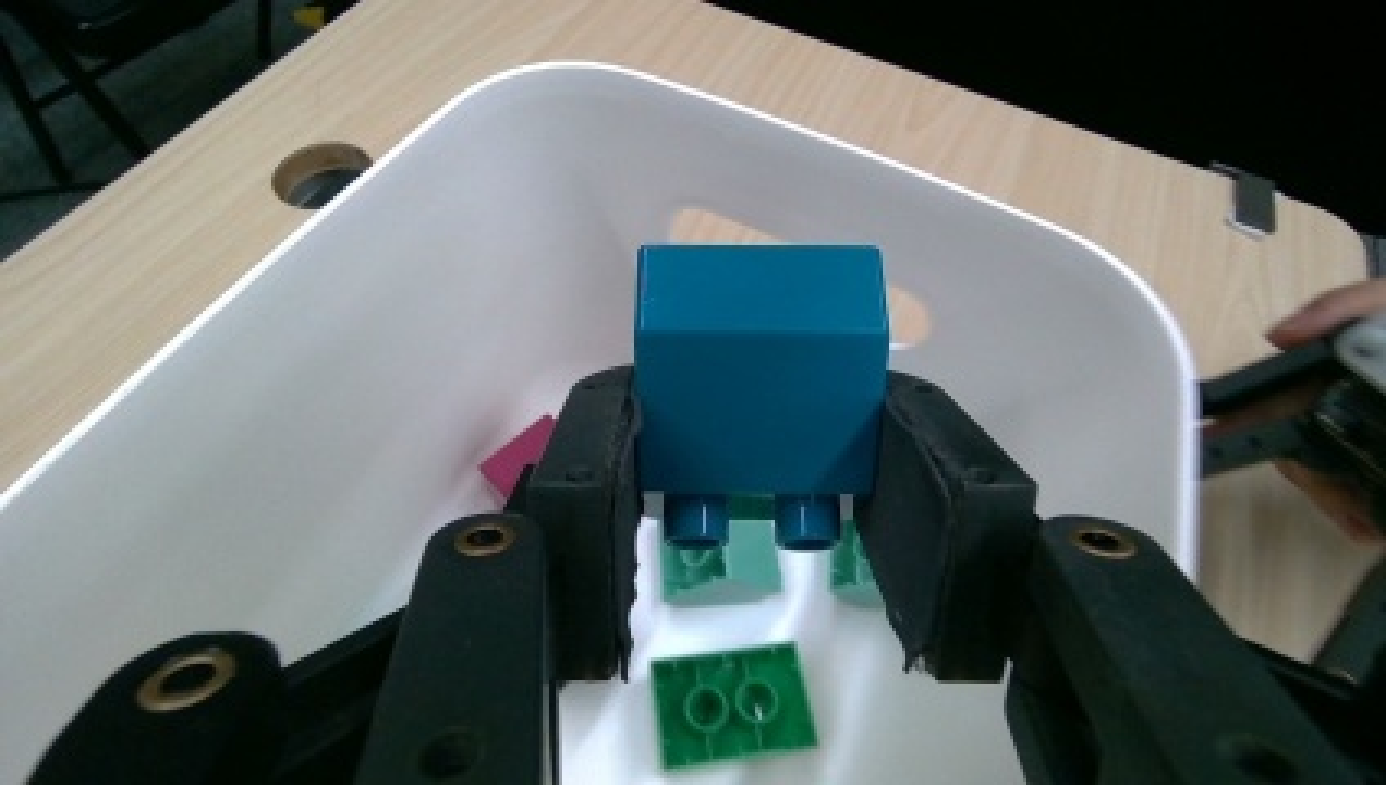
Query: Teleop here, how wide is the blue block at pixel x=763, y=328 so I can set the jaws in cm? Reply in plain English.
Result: Probably around 3.4 cm.
